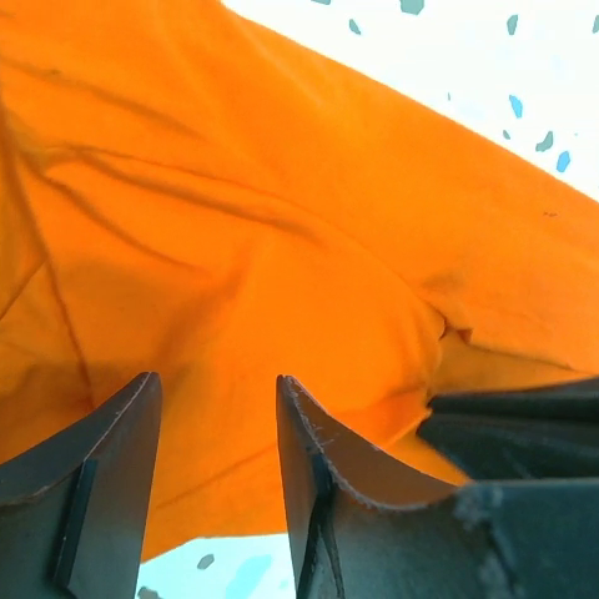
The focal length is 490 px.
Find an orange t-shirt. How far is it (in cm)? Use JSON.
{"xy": [206, 206], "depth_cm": 18.1}
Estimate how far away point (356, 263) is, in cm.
21.2
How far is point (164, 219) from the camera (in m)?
0.175
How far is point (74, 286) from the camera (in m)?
0.164
